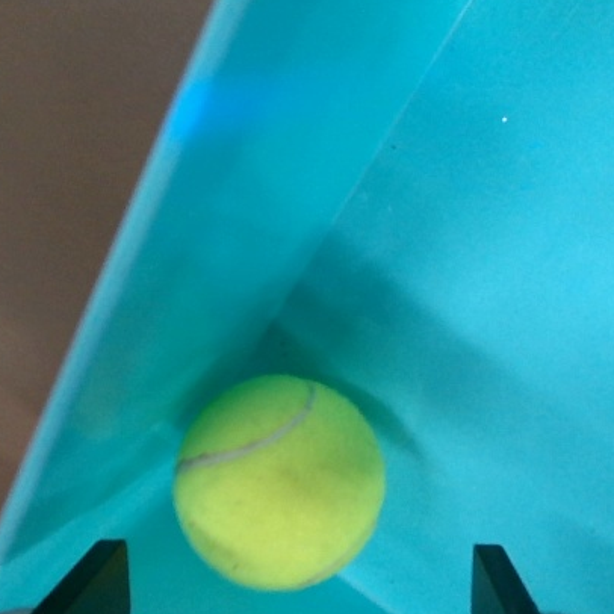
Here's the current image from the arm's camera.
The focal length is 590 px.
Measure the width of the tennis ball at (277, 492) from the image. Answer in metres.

Around 0.061 metres

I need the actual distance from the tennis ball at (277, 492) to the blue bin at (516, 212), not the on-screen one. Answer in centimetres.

Around 10.2 centimetres

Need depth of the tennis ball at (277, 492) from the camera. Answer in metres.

Around 0.160 metres

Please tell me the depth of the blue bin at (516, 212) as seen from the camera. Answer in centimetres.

Around 16.2 centimetres

